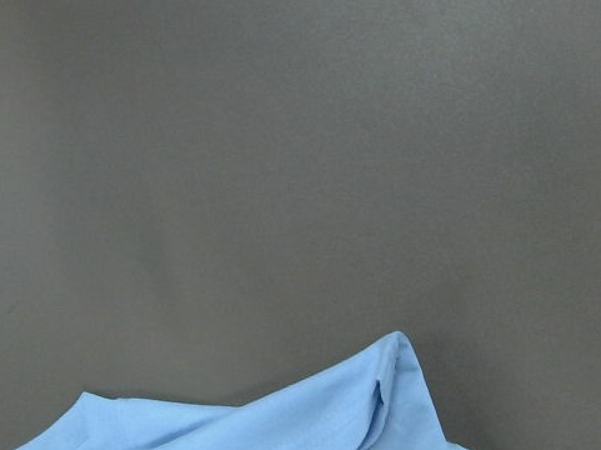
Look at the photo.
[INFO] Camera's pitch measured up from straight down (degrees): 13
